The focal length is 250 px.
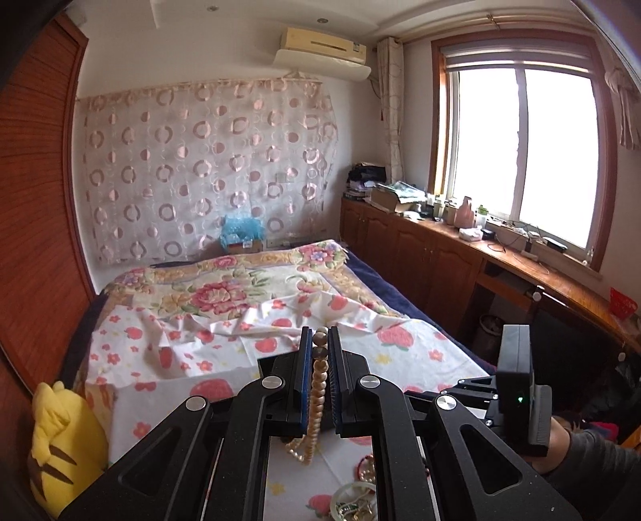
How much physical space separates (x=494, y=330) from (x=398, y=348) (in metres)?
1.387

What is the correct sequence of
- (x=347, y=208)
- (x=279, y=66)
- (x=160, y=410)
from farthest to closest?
(x=347, y=208) > (x=279, y=66) > (x=160, y=410)

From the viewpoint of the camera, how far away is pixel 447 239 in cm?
137.4

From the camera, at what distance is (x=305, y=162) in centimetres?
202.3

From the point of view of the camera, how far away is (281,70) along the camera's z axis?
157.7cm

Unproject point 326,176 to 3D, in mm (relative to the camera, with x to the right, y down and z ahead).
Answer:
(60, -897, 2173)

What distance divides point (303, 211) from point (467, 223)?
4.619 ft

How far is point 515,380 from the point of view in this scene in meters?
0.119

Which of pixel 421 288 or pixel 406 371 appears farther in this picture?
pixel 421 288

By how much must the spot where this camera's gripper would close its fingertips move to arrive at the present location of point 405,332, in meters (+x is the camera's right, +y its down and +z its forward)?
(0.190, 0.099, 0.385)

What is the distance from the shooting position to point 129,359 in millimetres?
611

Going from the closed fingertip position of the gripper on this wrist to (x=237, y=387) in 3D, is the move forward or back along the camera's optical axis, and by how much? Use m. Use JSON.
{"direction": "forward", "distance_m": 0.235}

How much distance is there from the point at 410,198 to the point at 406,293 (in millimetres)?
723

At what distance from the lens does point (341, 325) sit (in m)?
0.848

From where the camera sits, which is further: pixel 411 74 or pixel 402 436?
pixel 411 74

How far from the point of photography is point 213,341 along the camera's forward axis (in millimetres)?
811

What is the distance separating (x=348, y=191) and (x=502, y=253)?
156.2 centimetres

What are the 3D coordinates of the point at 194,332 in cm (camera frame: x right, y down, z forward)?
(-48.3, 23.1, 84.0)

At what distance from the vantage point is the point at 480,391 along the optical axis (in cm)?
20.7

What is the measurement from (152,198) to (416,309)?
201.5 centimetres

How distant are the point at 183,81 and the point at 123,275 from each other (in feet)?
5.069

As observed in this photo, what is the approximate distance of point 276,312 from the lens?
1.012 metres

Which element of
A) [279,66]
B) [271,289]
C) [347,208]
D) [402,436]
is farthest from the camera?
[347,208]

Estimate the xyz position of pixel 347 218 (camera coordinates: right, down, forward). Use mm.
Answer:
(264, -527, 2343)

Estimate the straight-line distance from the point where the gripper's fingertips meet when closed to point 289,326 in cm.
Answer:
82.8

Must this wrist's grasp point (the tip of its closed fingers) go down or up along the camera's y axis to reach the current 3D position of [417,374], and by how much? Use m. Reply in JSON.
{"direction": "down", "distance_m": 0.156}

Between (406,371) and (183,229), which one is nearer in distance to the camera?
(406,371)
